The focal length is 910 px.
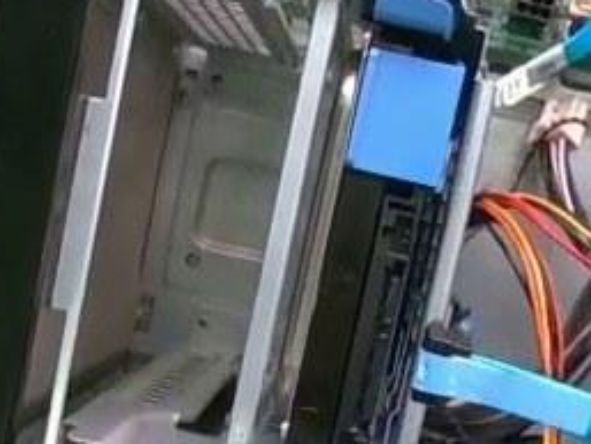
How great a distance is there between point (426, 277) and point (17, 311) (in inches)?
3.50

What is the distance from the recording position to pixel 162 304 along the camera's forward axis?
36.5cm

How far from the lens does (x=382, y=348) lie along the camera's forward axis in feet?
0.681

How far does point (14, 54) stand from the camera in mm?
191

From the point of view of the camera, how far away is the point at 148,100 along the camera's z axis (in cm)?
32.0

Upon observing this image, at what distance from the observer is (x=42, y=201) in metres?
0.191

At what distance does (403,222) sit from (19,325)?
8.5 centimetres

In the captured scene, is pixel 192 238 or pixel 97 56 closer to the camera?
pixel 97 56

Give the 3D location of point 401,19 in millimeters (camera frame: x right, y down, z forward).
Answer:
(23, -43, 197)

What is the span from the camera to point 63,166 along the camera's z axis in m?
0.192

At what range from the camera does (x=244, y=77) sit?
0.362 meters

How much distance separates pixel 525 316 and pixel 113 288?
0.158 meters

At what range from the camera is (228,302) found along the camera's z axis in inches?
14.33

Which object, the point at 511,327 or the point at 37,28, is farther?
the point at 511,327

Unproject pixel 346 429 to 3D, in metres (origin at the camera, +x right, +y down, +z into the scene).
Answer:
(0.012, 0.048, 0.207)

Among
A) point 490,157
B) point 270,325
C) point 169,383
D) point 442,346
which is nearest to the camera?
point 442,346

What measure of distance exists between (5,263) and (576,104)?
8.95 inches

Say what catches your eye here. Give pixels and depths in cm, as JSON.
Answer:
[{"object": "disk", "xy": [371, 286], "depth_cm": 20.7}]
